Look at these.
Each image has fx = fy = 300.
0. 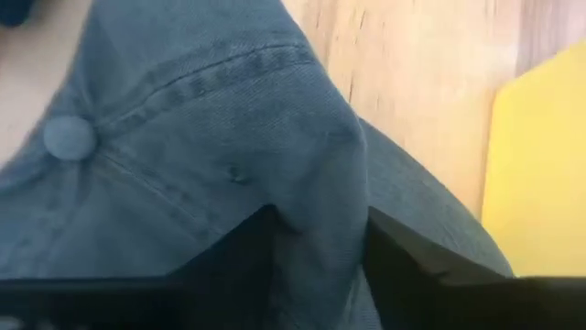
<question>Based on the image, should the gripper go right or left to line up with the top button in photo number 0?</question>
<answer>left</answer>
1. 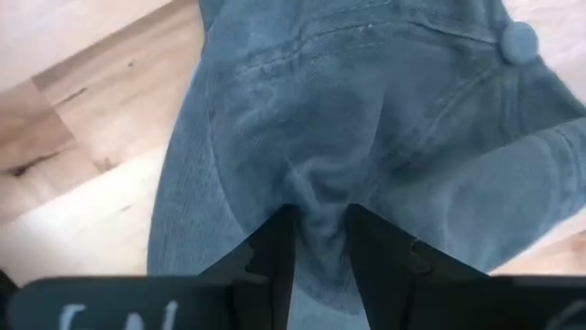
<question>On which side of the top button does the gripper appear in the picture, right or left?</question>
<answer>left</answer>
